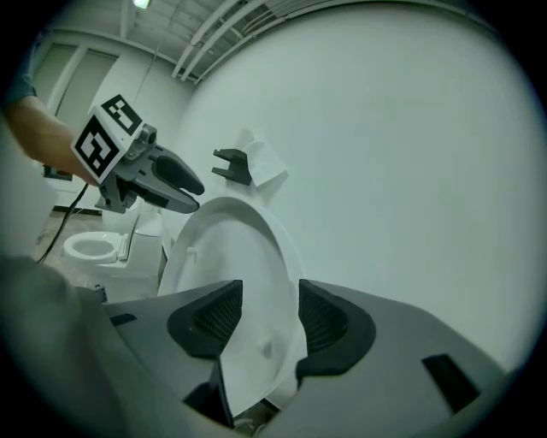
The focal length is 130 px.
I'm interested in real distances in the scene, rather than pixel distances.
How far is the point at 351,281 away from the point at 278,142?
1.437 feet

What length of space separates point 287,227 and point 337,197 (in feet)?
0.484

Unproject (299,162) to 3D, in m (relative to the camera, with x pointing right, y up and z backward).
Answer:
(0.078, 0.153, -0.338)

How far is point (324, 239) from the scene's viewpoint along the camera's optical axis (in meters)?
0.286

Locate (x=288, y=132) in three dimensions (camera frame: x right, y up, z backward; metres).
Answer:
(0.053, 0.269, -0.363)

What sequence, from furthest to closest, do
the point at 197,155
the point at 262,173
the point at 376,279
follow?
the point at 197,155, the point at 262,173, the point at 376,279

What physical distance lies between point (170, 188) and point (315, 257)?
31.4cm

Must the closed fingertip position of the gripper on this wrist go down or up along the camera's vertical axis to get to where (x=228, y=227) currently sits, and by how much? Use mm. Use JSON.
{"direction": "up", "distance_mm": 33}

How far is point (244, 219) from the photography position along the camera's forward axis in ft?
0.709

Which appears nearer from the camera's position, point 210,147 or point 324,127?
point 324,127

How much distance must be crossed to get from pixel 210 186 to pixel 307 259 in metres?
0.572

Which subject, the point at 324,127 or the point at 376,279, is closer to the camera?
the point at 376,279

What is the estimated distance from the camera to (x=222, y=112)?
0.646 m

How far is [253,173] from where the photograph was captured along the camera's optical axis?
1.278 feet

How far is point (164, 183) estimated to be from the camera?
5.46 inches

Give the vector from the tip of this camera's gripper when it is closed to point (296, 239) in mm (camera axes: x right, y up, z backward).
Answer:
(71, -6, -223)

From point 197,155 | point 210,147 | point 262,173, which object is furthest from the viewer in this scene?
point 197,155

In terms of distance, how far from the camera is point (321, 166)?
30.1cm

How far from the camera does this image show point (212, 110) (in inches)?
29.73

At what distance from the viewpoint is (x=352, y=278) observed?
9.44 inches

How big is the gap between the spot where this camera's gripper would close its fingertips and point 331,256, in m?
0.223

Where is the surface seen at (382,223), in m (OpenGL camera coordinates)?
(0.225, -0.013, -0.215)

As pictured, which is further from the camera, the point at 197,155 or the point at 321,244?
the point at 197,155

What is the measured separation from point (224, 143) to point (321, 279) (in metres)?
0.699

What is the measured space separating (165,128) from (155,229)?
191.0cm

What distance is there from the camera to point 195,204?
176 mm

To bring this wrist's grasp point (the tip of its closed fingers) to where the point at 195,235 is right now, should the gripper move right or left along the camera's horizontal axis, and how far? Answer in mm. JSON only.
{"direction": "left", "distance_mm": 179}
